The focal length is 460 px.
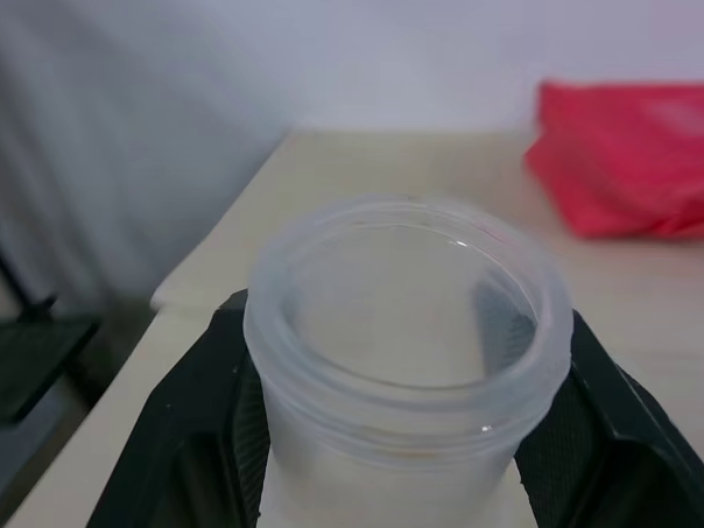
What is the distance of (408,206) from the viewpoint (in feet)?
0.26

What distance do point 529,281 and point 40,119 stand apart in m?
1.03

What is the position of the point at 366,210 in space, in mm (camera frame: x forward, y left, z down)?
(79, -2, -9)

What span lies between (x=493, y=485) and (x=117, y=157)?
942 mm

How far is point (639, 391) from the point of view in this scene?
0.06m

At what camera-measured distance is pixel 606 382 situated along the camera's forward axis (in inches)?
2.54

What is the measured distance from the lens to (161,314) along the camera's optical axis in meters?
0.34

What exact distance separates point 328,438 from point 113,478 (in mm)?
27

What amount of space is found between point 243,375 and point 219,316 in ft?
0.04

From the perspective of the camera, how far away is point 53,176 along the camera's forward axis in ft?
3.03

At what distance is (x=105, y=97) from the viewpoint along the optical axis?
80.0 centimetres

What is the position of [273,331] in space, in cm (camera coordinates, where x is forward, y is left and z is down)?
(6.2, 1.1, 0.9)

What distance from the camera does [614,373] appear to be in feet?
0.22

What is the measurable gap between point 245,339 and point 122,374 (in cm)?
27.1

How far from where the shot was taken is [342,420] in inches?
2.24

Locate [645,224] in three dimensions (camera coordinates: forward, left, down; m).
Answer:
(0.385, -0.246, -0.033)

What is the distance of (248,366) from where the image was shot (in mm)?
66
